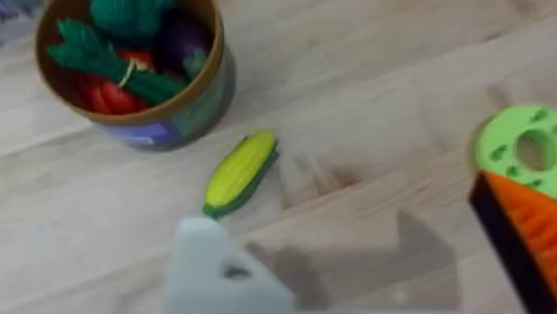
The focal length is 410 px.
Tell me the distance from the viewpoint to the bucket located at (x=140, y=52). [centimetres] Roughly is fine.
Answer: Around 35 centimetres.
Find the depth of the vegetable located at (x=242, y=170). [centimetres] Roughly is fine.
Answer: That's 35 centimetres.
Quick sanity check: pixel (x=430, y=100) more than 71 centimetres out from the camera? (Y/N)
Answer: N.
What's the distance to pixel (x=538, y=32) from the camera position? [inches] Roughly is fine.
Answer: 16 inches from the camera.
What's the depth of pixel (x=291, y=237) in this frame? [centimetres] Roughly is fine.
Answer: 36 centimetres, roughly.
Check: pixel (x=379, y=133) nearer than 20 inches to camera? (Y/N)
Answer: Y.
